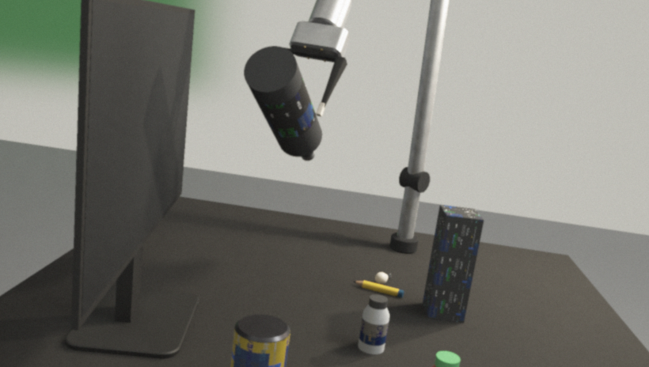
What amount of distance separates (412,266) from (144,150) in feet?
2.438

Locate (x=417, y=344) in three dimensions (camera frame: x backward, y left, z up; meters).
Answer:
(-1.054, -0.160, -0.277)

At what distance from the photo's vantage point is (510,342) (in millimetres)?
1105

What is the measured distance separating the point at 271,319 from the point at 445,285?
0.425m

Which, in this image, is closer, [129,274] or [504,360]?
[129,274]

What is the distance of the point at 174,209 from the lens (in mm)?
1610

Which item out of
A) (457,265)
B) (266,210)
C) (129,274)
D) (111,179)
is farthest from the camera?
(266,210)

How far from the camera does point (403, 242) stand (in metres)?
1.493

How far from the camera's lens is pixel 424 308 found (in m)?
1.200

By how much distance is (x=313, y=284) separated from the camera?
1.250 metres

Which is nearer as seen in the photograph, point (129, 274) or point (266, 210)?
point (129, 274)

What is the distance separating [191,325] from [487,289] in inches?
25.91

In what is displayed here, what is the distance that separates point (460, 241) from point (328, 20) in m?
0.481

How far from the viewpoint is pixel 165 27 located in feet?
3.109

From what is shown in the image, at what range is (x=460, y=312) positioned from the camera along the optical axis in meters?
1.154

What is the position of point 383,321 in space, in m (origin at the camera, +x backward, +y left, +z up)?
(-0.991, -0.095, -0.223)

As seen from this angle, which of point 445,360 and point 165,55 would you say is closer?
point 445,360

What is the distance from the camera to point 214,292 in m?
1.154

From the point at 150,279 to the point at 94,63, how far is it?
2.044 ft

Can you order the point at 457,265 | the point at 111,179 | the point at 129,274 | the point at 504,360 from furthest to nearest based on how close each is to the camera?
the point at 457,265 → the point at 504,360 → the point at 129,274 → the point at 111,179

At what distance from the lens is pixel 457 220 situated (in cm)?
111.2

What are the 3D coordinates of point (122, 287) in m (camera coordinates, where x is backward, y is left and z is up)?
(-0.967, 0.318, -0.164)

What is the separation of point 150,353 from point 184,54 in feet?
1.752
